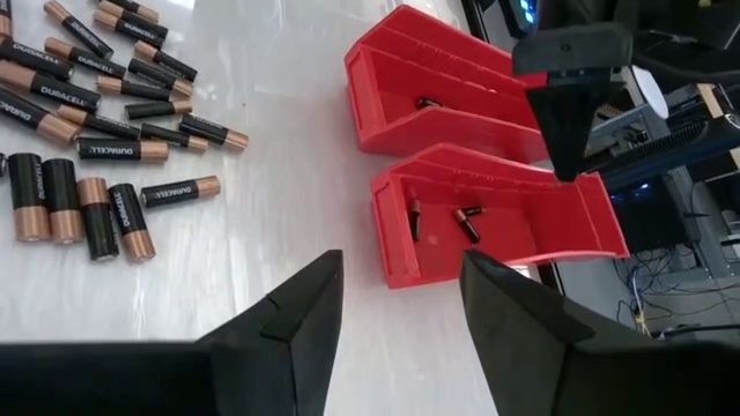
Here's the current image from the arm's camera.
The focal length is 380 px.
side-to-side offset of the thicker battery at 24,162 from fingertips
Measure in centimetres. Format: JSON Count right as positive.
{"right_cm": -20.1}
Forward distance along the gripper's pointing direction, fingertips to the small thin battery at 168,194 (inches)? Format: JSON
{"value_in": 5.3}
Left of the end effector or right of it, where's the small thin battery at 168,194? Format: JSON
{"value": "left"}
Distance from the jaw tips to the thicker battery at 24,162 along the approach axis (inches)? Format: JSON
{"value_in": 4.1}
